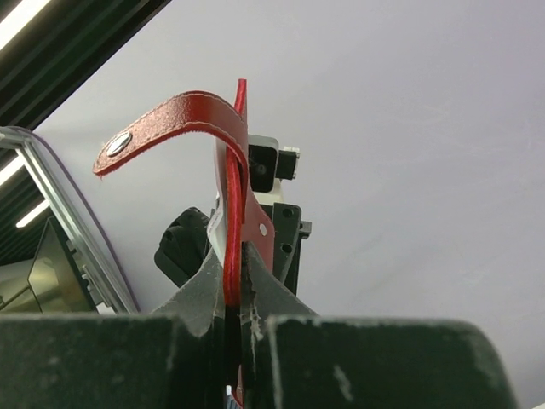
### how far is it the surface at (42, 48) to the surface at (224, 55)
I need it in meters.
Around 1.958 meters

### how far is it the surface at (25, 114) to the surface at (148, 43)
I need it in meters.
Around 2.201 meters

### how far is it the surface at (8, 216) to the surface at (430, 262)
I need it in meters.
Around 4.011 meters

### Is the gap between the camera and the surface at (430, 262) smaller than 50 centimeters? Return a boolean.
False

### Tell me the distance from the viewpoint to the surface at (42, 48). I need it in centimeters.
Around 203.7 centimeters

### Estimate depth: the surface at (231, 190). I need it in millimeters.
Around 107 millimeters

